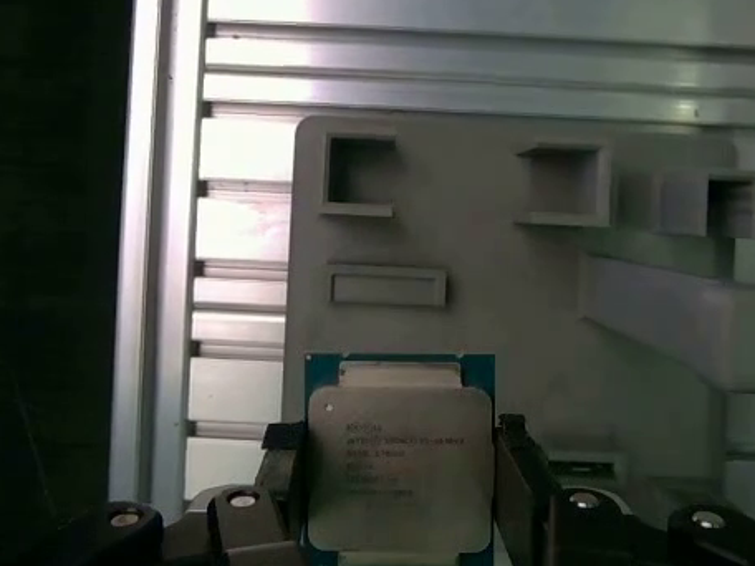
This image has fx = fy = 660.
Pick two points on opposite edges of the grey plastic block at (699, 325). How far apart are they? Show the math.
True size ≈ 2.7 cm
Endpoints: (692, 367), (707, 279)
Size in the image = √((707 − 692)² + (367 − 279)²) = 89 px
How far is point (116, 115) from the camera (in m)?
1.172
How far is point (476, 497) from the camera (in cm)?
14.9
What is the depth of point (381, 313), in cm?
31.9
